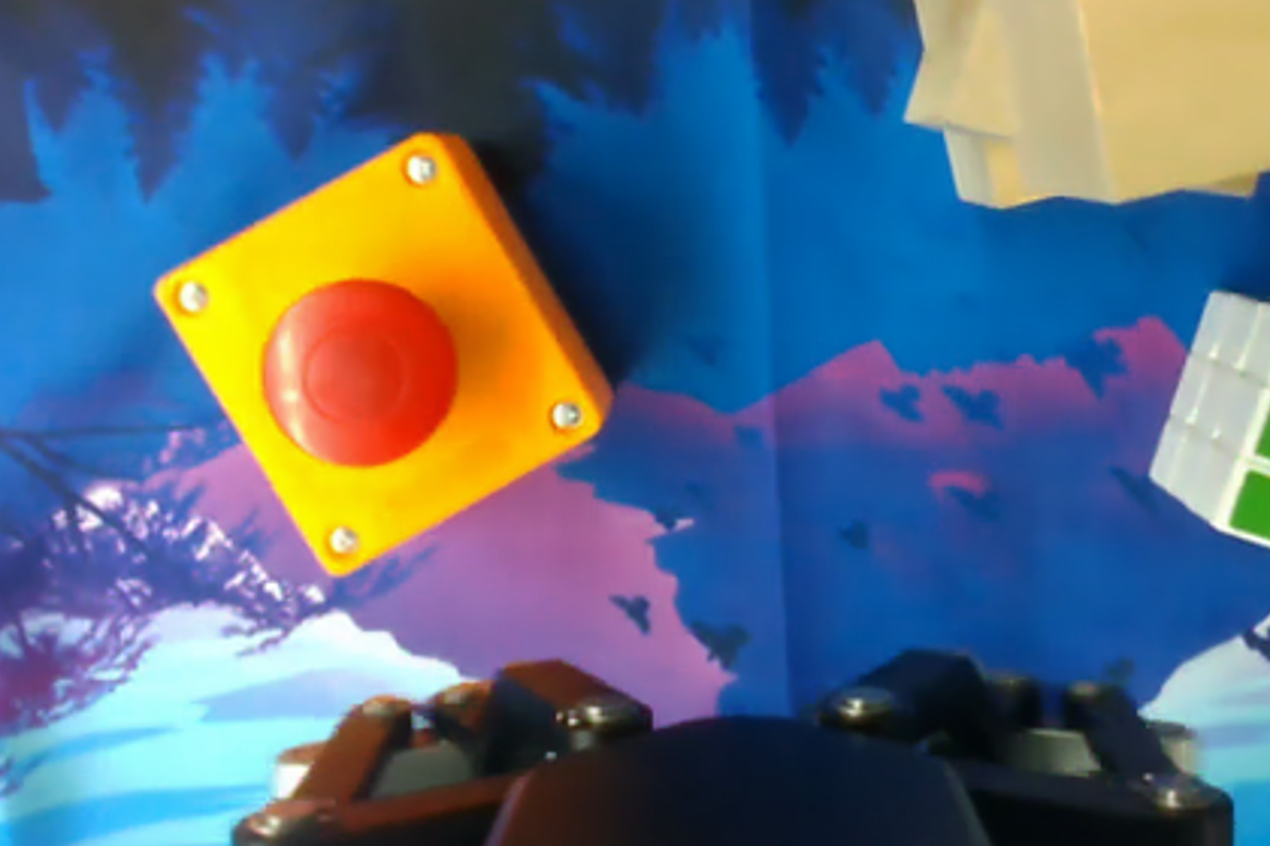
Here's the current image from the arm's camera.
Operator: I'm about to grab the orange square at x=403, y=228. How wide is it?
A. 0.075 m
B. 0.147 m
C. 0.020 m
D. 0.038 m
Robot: A
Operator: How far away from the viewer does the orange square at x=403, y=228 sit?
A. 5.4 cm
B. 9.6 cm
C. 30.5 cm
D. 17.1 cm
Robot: C
